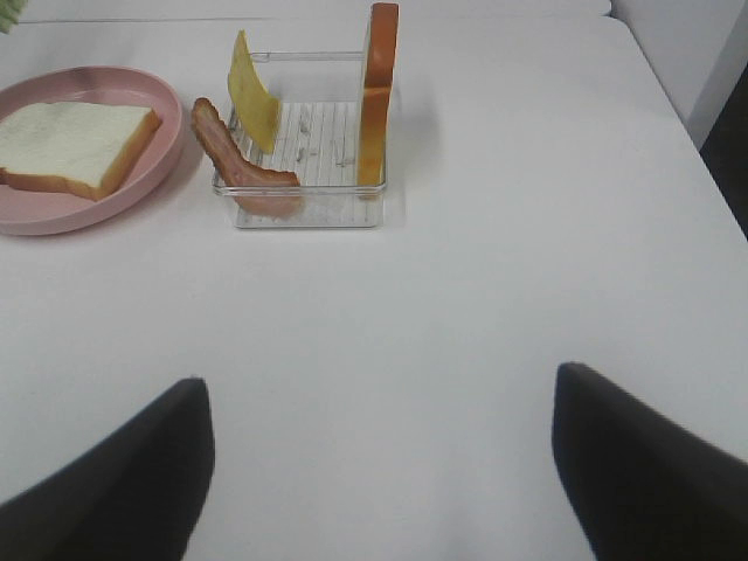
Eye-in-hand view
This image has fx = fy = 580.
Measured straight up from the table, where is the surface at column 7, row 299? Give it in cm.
0.0

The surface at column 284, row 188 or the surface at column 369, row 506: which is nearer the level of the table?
surface at column 369, row 506

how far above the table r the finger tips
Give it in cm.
23.3

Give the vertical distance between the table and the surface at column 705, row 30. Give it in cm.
7.0

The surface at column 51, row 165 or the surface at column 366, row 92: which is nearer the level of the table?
surface at column 51, row 165

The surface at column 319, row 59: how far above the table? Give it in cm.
4.1

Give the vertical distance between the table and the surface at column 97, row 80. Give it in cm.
2.0

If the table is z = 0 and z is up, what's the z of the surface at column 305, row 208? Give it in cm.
2.1

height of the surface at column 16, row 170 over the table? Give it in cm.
2.5

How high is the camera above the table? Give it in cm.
34.6

